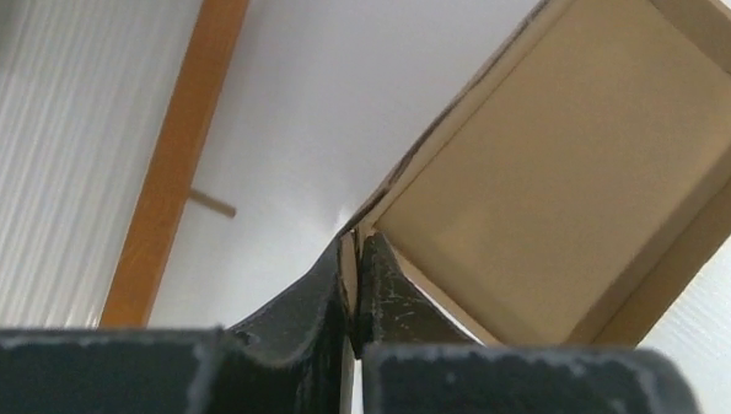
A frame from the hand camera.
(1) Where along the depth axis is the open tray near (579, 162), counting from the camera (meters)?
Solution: 0.270 m
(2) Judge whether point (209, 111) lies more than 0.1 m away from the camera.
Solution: yes
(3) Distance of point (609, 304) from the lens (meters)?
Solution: 0.274 m
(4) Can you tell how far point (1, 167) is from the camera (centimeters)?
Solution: 27.1 cm
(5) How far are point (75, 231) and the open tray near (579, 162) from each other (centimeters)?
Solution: 25.9 cm
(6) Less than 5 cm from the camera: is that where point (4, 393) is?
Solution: yes
